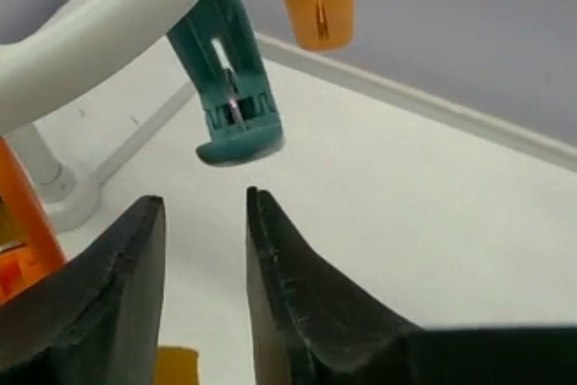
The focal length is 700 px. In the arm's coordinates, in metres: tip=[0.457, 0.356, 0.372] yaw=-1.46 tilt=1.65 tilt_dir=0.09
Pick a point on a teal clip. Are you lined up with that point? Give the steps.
Teal clip: at (226, 83)
Spot straight below the gripper: (204, 207)
Offset right in the image ≈ 0.009 m
Offset up in the image ≈ 0.013 m
Image right, in the arm's axes = (cos(yaw), sin(yaw)) = (cos(-1.46), sin(-1.46)) = (0.111, -0.994)
Image up, in the arm's axes = (-sin(yaw), cos(yaw)) = (0.994, 0.111)
Move = offset right * image right + offset up * image up = 0.009 * (0.111, -0.994) + 0.013 * (0.994, 0.111) = (0.014, -0.008) m
Goal = tip + move = (0.457, 0.356) + (0.014, -0.008) = (0.471, 0.348) m
Distance to move = sqrt(0.014^2 + (-0.008)^2) = 0.016 m
Lined up (within 0.02 m)? 0.016 < 0.02, so yes
